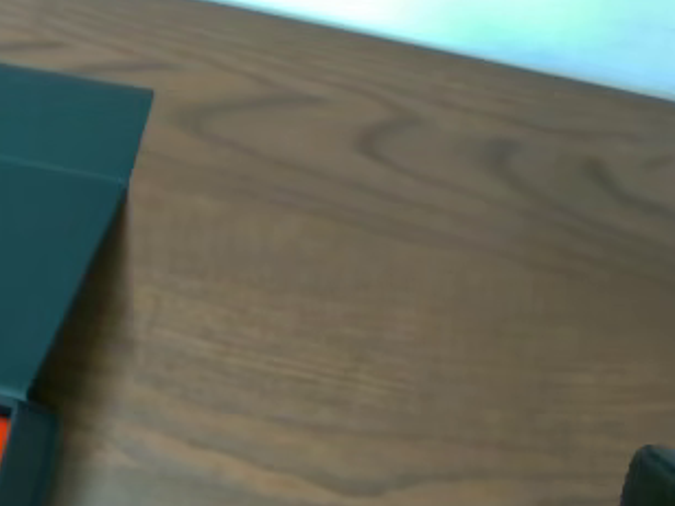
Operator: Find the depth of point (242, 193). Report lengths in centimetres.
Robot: That's 50.8 centimetres.
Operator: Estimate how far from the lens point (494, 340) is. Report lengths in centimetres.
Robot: I'd say 49.4 centimetres.
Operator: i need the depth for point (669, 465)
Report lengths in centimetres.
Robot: Roughly 9.0 centimetres from the viewpoint.
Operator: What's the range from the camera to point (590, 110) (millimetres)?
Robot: I'd say 563 millimetres.
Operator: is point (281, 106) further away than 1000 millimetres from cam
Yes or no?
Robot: No
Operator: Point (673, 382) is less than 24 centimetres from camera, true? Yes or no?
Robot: No
